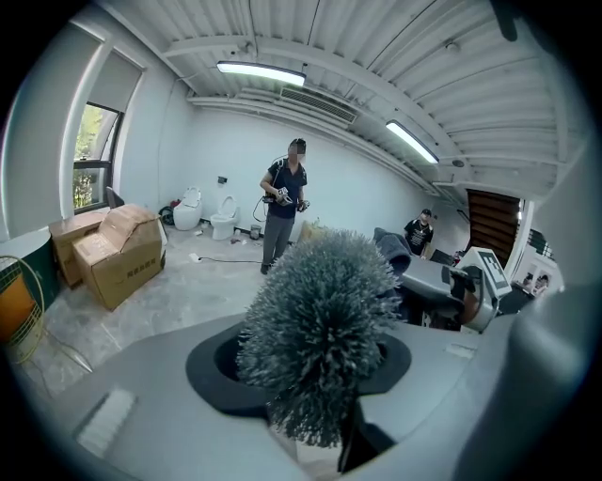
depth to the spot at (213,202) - 2.69m.
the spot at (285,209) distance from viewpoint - 1.64m.
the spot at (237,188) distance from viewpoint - 2.69m.
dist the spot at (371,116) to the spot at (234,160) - 2.60m.
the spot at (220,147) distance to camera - 2.36m.
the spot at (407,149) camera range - 2.33m.
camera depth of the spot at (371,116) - 1.70m.
